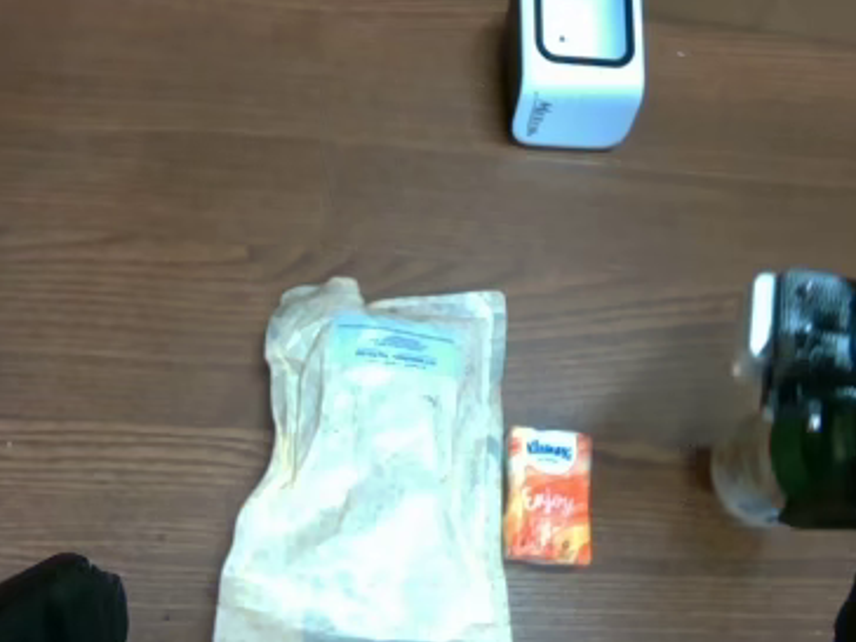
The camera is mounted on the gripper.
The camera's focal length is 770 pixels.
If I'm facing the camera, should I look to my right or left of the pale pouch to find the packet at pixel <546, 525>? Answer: Left.
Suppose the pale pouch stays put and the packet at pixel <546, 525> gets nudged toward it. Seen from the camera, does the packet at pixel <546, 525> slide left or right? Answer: Left.
